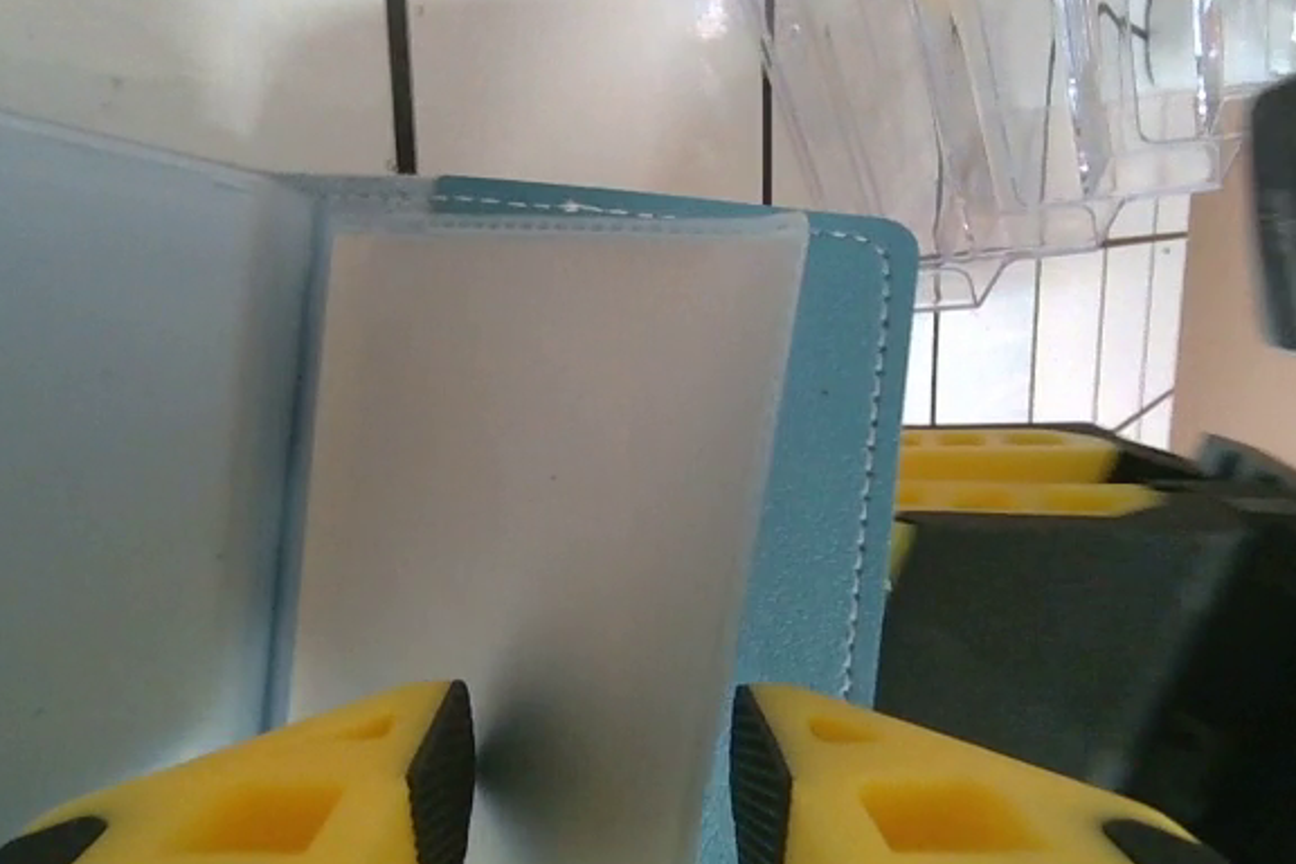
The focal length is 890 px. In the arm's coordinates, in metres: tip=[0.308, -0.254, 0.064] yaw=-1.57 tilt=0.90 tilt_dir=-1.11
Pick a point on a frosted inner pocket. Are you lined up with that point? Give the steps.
Frosted inner pocket: pixel (552, 464)
Going straight down, the gripper lands at: (603, 722)
Offset right in the picture ≈ -0.005 m
Offset up in the picture ≈ 0.028 m
Picture right, in the arm's axes = (cos(yaw), sin(yaw)) = (cos(-1.57), sin(-1.57)) = (0.001, -1.000)
Picture up, in the arm's axes = (-sin(yaw), cos(yaw)) = (1.000, 0.001)
Move = offset right × picture right + offset up × picture up = -0.005 × (0.001, -1.000) + 0.028 × (1.000, 0.001) = (0.028, 0.005) m
New position = tip + move = (0.308, -0.254) + (0.028, 0.005) = (0.336, -0.249) m
Distance to move = √(0.028² + 0.005²) = 0.028 m
Lined up (within 0.02 m)? 0.028 ≥ 0.02, so no
